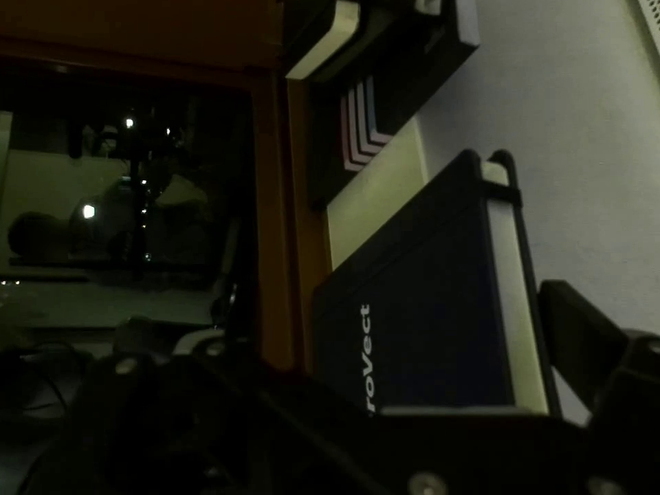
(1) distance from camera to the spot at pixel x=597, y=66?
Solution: Approximately 33.2 cm.
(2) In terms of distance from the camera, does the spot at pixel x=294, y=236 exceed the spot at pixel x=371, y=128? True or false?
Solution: true
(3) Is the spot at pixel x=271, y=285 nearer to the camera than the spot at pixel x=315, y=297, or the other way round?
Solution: The closer one is the spot at pixel x=315, y=297.
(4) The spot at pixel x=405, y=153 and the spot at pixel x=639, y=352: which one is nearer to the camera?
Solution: It's the spot at pixel x=639, y=352.
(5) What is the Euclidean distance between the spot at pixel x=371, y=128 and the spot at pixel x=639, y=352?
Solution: It comes to 19.4 cm.
